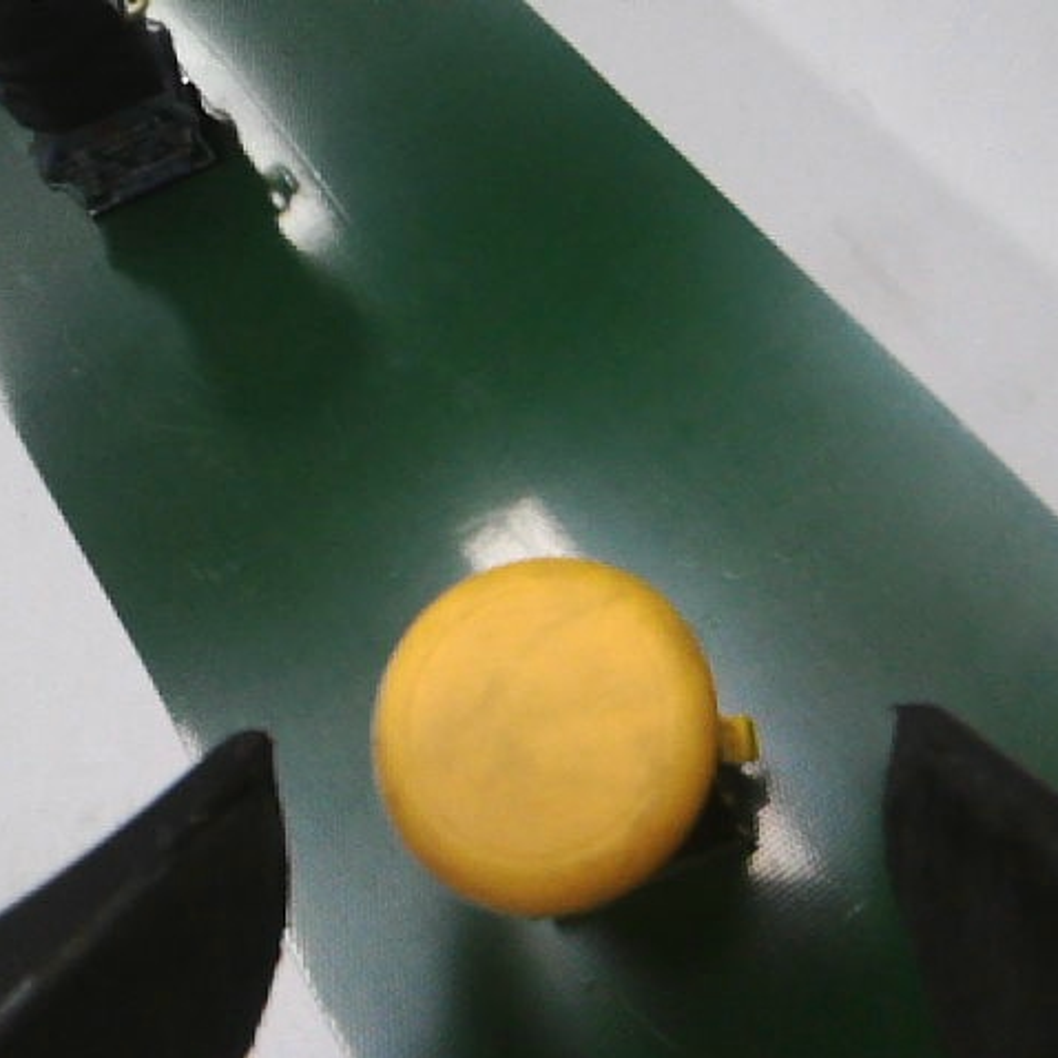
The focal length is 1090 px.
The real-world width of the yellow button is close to four centimetres.
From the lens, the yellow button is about twelve centimetres away.
